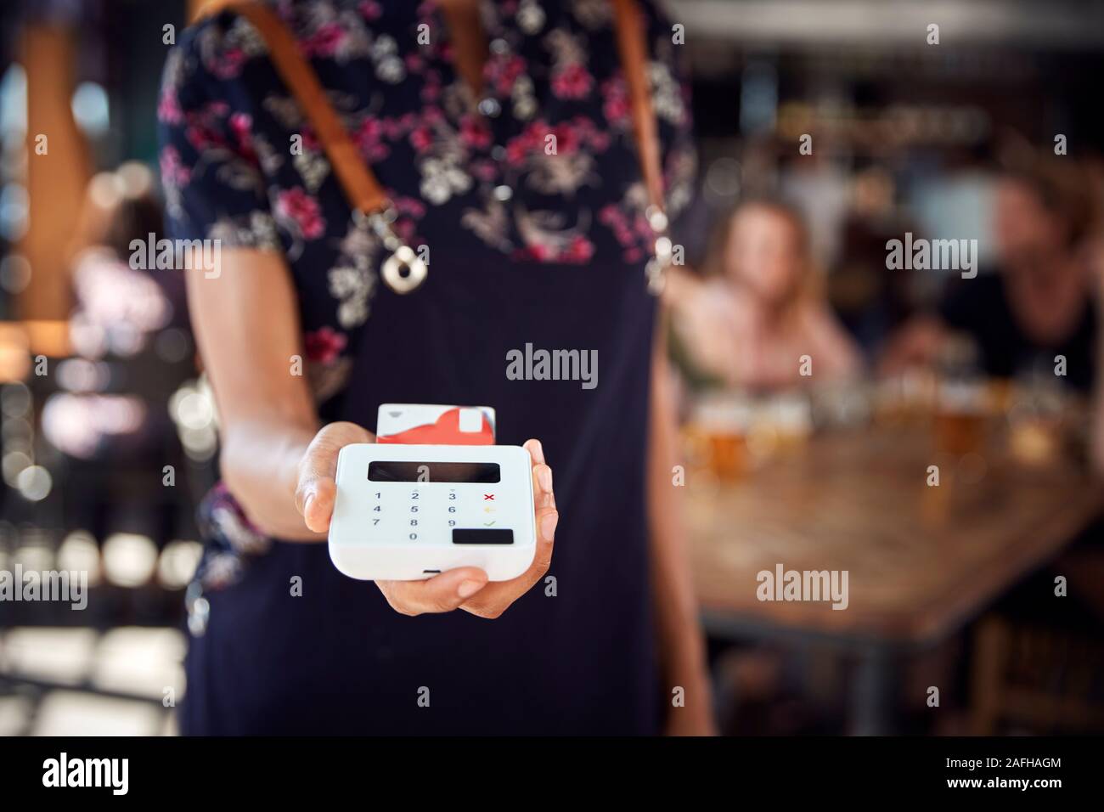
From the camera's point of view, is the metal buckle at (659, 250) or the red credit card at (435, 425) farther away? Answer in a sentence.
The metal buckle is the farther one.
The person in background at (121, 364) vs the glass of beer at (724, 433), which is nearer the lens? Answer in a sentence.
The nearer one is the glass of beer.
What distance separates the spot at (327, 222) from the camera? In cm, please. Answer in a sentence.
That's 99.5 centimeters.
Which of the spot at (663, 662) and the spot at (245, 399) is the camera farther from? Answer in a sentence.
My answer is the spot at (663, 662).
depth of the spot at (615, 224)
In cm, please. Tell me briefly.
107.6 centimeters.
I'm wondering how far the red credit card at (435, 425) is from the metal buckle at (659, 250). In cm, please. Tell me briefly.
About 36.7 centimeters.
